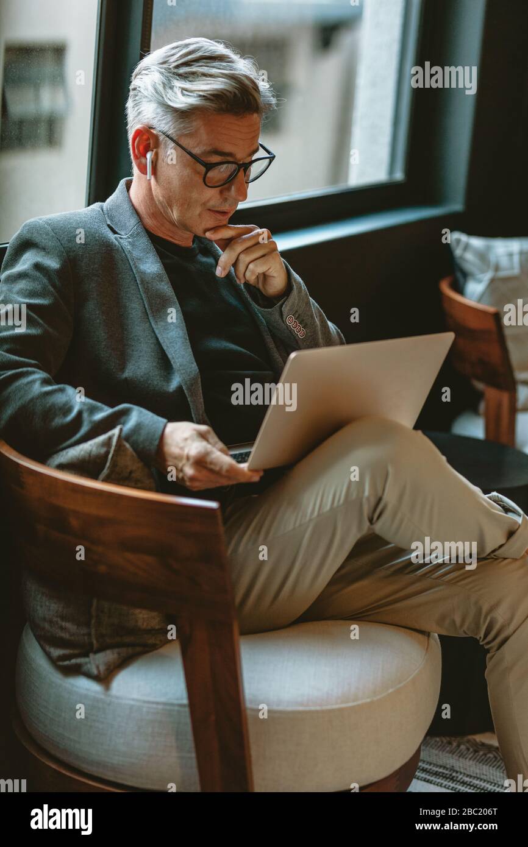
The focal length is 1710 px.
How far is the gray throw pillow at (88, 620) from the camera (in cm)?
227.1
